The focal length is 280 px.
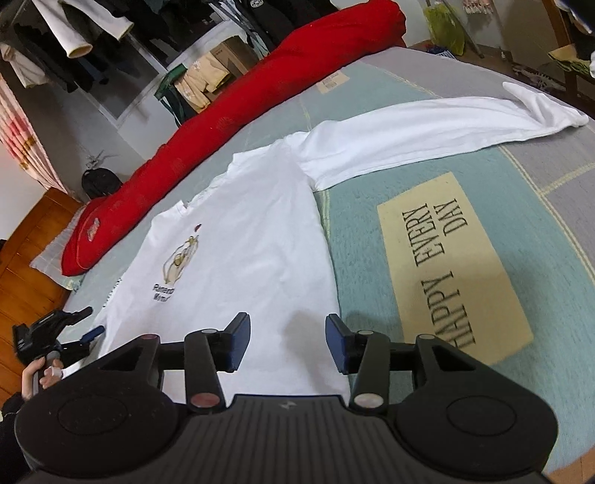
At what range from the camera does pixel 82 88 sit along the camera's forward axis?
4.534 feet

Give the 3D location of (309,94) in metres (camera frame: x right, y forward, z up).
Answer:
(0.049, 0.589, 0.396)

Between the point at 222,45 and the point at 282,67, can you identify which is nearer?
the point at 282,67

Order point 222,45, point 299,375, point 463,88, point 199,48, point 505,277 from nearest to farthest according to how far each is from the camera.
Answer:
1. point 505,277
2. point 299,375
3. point 463,88
4. point 222,45
5. point 199,48

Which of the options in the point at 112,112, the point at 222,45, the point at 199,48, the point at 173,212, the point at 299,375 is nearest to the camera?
the point at 299,375

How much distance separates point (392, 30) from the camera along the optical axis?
0.510 meters

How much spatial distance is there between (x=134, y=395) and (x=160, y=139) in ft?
9.482

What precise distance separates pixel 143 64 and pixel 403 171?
2.730 m

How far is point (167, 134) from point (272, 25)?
5.592ft

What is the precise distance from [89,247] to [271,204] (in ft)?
3.650

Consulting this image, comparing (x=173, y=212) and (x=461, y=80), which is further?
(x=173, y=212)

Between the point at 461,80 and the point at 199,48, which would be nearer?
the point at 461,80

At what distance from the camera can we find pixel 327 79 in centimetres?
59.4

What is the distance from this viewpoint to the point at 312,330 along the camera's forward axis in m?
0.200

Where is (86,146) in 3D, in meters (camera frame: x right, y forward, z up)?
(-1.809, 1.839, 0.984)

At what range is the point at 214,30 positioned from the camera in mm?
1693

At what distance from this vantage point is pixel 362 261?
0.690 feet

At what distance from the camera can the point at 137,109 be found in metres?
2.124

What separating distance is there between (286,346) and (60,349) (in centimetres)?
45.3

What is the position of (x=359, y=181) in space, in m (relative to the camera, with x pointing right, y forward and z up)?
(0.072, 0.270, 0.077)

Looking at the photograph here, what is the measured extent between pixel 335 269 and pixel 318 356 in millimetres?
72

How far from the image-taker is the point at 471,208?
0.174 metres

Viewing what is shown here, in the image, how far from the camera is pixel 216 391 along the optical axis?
0.060 m
